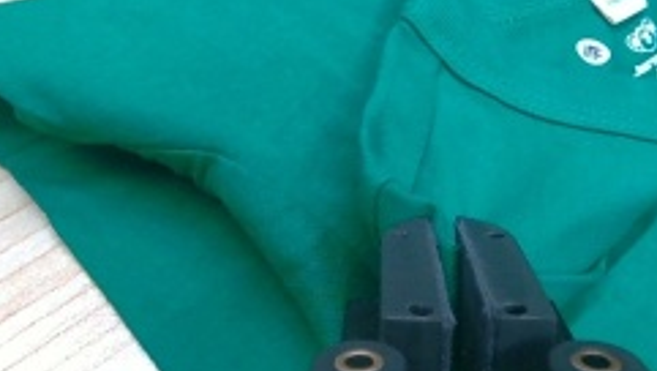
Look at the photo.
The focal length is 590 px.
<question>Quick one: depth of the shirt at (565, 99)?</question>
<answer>about 6.8 inches</answer>
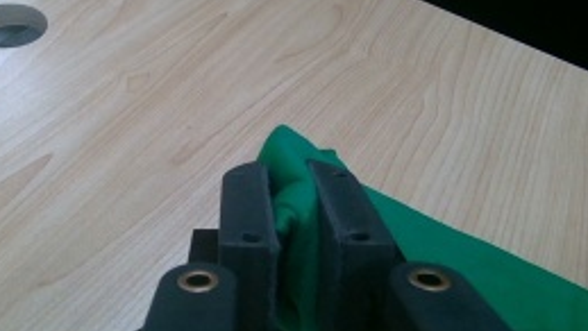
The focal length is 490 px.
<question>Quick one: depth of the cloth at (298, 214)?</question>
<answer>about 3.7 inches</answer>
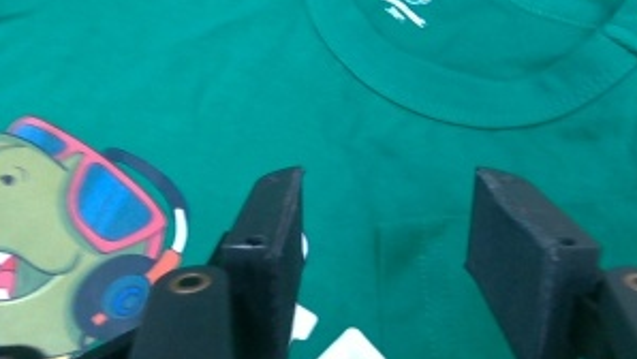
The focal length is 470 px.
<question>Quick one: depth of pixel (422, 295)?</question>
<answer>about 5.7 inches</answer>
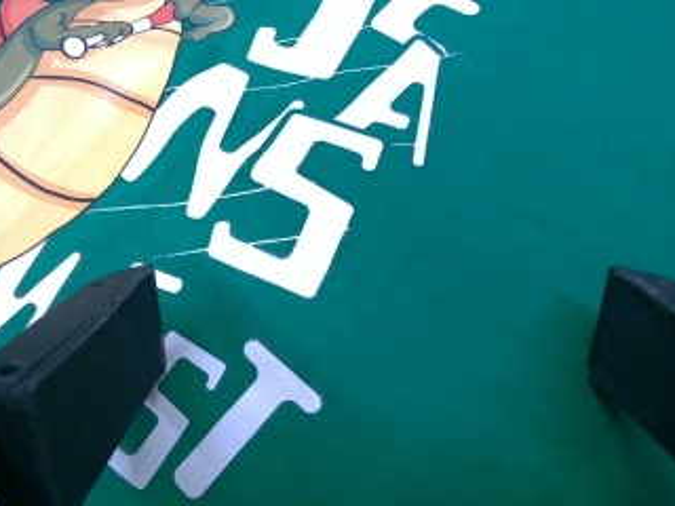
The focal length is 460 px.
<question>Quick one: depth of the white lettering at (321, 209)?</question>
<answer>about 4.0 inches</answer>
